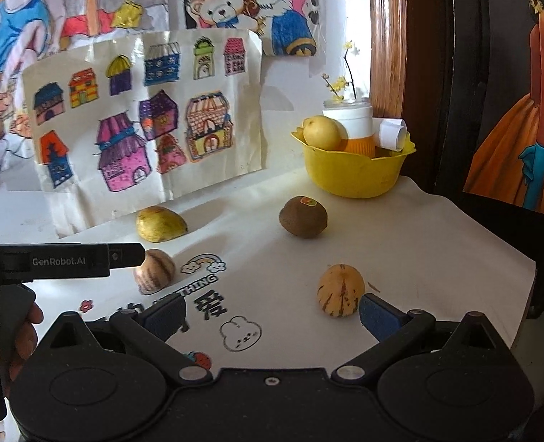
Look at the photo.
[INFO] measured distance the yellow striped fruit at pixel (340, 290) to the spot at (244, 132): 31.2 centimeters
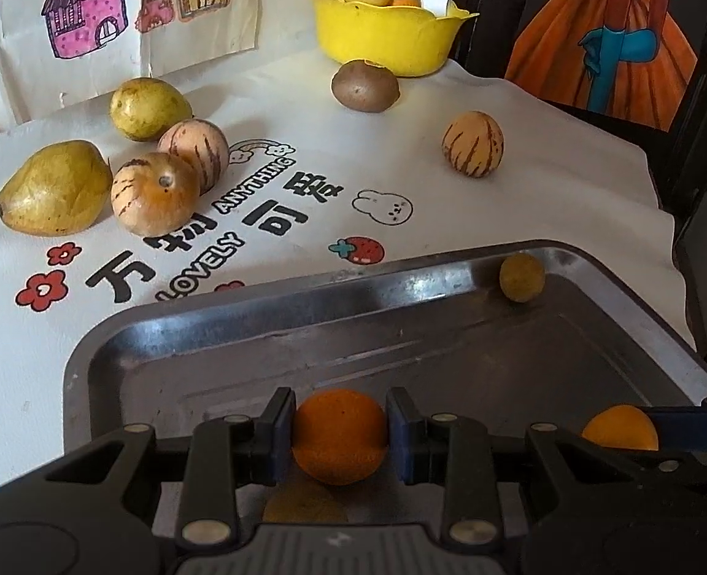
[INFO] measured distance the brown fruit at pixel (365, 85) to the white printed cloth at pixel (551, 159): 19.8 centimeters
